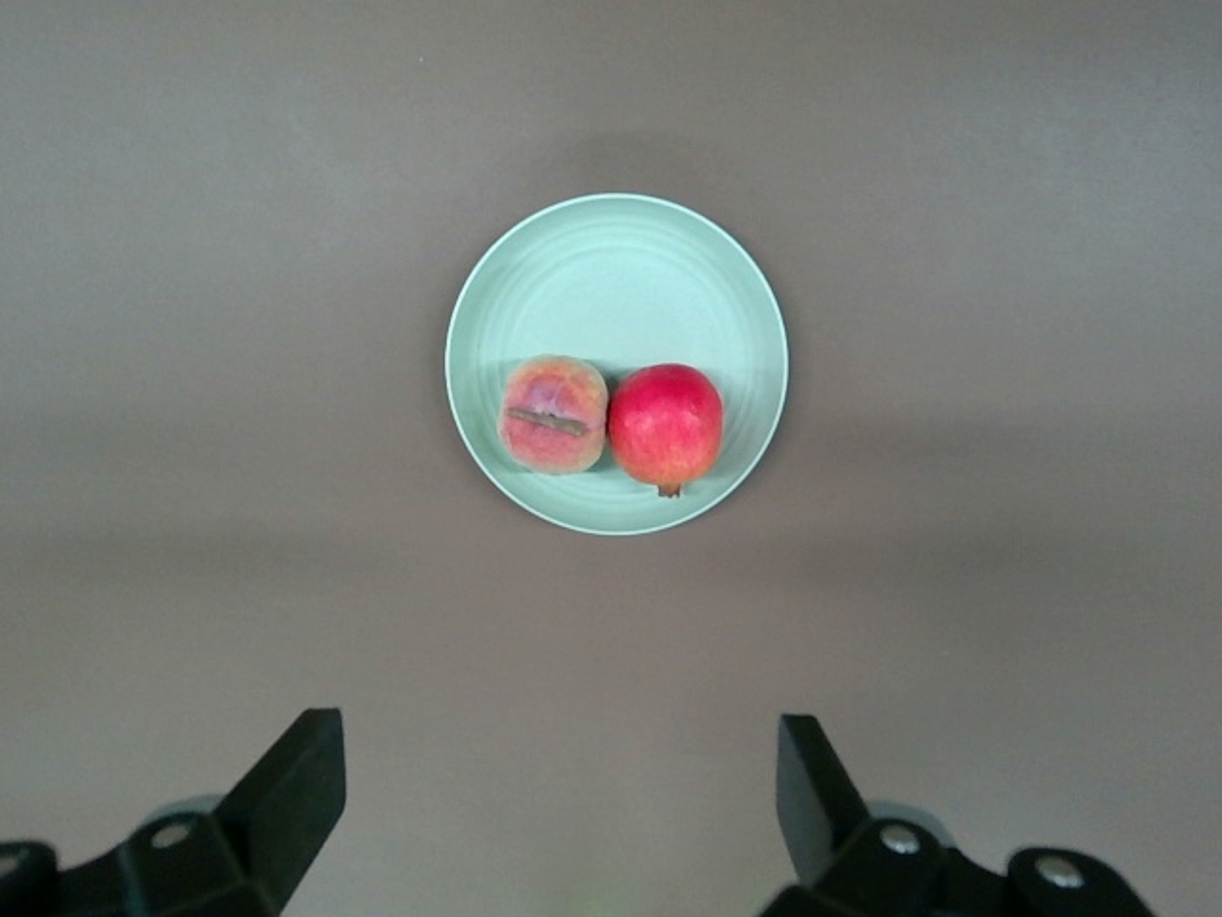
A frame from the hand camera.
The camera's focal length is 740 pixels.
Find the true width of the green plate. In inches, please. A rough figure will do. 9 in
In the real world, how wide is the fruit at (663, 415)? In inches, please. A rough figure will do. 3 in
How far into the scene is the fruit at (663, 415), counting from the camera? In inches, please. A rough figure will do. 18 in
